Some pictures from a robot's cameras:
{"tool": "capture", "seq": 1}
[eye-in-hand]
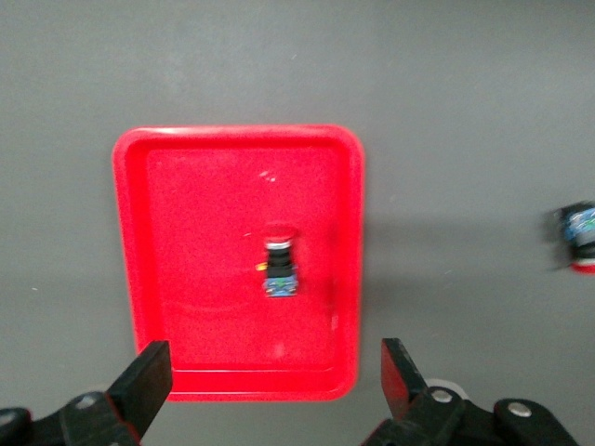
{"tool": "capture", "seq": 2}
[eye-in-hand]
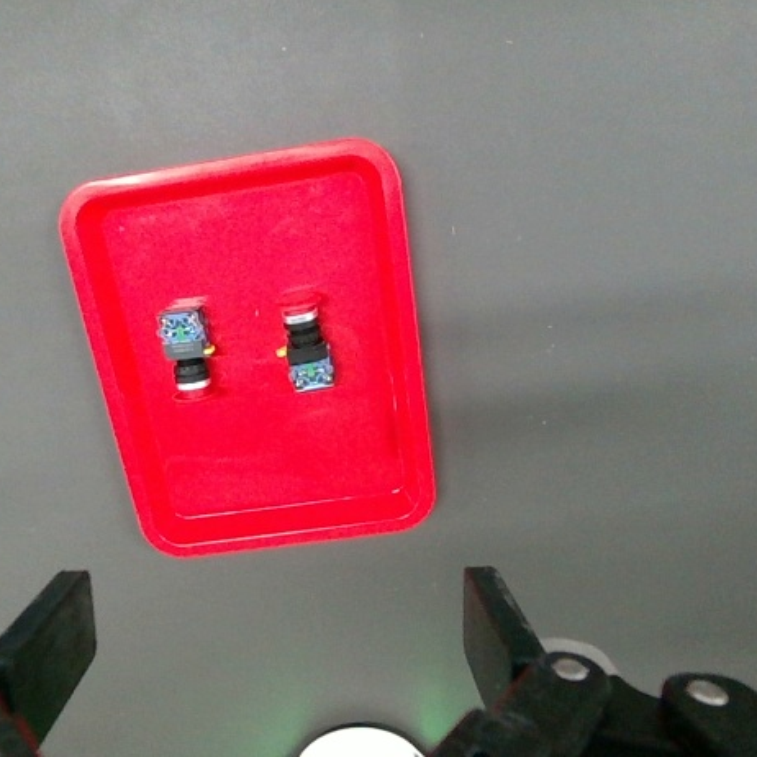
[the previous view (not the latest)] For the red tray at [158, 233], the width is 26.8 cm.
